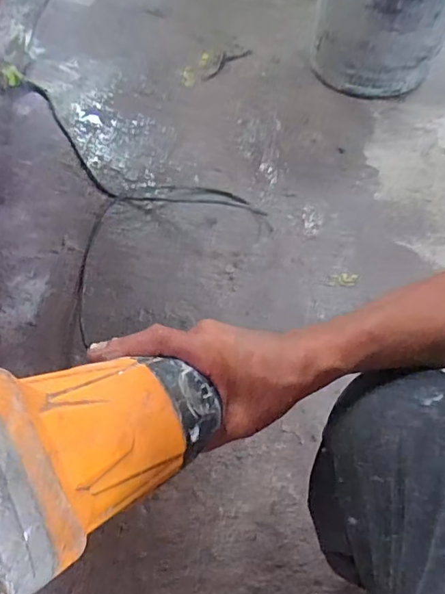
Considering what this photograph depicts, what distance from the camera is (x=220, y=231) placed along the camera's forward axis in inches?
37.34

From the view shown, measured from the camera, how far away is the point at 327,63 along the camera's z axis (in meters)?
1.152

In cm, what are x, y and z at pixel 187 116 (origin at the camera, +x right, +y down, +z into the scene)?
(-8.0, -35.0, 112.9)

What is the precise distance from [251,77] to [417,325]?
3.062 feet

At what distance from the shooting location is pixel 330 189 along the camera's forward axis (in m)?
1.019

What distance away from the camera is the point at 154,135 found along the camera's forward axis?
3.586 feet

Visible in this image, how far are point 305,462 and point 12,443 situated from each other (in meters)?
0.617

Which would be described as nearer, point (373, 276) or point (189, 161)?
point (373, 276)

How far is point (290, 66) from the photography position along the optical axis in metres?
1.212

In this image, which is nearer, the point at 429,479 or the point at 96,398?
the point at 96,398

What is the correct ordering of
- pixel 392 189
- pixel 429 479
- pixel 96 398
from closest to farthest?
pixel 96 398 < pixel 429 479 < pixel 392 189

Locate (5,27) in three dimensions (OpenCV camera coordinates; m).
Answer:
(-0.493, -0.584, 1.227)

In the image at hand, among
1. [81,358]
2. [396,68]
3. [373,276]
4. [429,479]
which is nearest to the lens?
[429,479]

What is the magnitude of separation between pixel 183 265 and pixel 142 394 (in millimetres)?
650

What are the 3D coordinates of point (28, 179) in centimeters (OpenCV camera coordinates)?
(-37.7, -21.6, 99.9)

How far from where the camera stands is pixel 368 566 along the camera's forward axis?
39.9cm

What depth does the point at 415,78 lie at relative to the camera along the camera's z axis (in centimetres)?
117.1

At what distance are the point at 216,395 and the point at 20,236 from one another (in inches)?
27.96

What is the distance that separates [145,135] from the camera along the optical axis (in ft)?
3.585

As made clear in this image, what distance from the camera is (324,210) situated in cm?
99.6

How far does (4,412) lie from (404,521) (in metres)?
0.319

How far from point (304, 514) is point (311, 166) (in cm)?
66.0

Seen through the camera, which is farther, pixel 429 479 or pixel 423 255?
pixel 423 255
